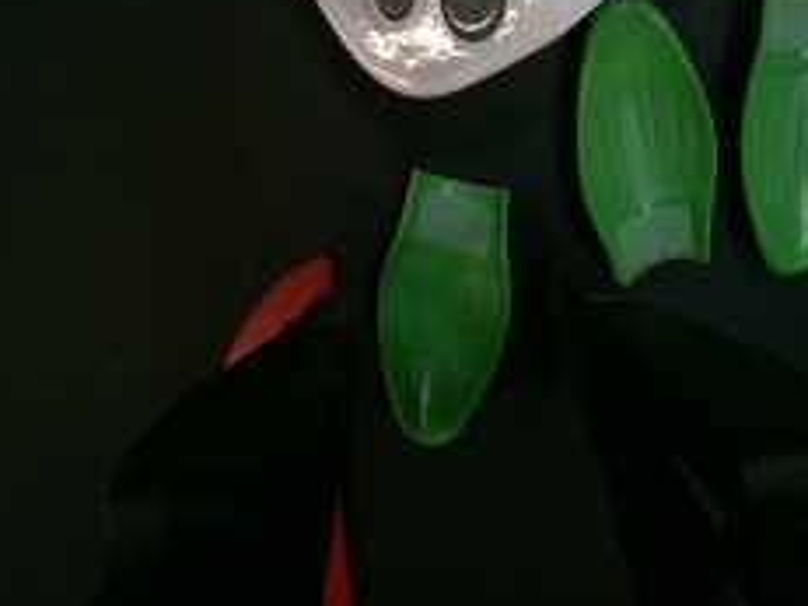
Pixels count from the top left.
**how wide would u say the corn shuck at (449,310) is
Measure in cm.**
My estimate is 3 cm.

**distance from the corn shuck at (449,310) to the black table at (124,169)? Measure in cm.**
My estimate is 9 cm.

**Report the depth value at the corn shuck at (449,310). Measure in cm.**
13 cm, roughly.

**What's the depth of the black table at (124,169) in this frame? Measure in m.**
0.14 m.

